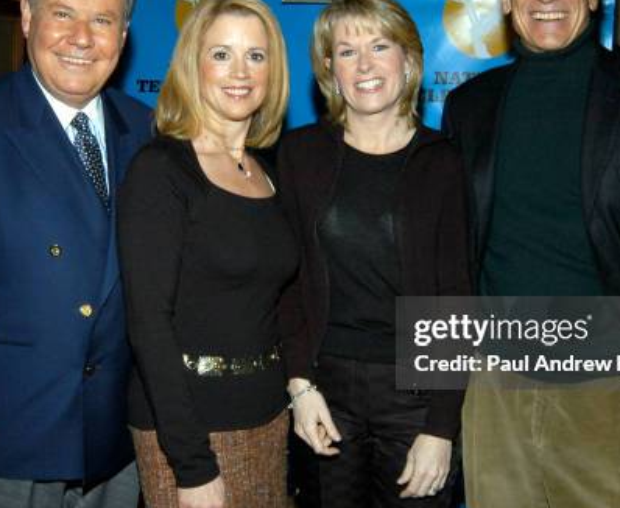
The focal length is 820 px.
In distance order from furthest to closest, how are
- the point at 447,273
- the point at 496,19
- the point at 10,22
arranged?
1. the point at 10,22
2. the point at 496,19
3. the point at 447,273

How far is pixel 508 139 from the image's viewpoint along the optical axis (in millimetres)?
2041

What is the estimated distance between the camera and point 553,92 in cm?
203

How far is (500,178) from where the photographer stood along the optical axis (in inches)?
79.6

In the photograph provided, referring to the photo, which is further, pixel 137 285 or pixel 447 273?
pixel 447 273

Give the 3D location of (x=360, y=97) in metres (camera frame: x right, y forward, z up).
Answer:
(0.13, 2.00, 0.39)

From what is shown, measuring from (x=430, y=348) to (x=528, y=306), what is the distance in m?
0.26

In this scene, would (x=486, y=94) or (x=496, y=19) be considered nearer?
(x=486, y=94)

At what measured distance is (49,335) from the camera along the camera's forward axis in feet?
5.90

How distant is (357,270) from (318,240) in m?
0.12

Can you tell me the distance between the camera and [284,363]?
6.42 feet

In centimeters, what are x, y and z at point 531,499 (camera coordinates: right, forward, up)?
(55, 206, -61)

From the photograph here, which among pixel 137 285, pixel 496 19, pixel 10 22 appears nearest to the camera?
pixel 137 285

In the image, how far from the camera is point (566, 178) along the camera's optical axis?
195cm

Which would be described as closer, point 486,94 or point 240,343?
point 240,343

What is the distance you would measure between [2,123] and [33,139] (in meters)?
0.07

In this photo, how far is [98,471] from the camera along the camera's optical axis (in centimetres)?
193

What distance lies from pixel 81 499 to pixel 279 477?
1.67 ft

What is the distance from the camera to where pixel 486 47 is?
10.7ft

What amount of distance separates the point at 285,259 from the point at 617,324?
2.66 feet

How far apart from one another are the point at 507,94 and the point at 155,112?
2.98ft

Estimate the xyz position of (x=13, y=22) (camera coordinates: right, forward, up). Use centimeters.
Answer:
(-168, 456, 131)

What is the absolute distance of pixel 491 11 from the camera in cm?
321
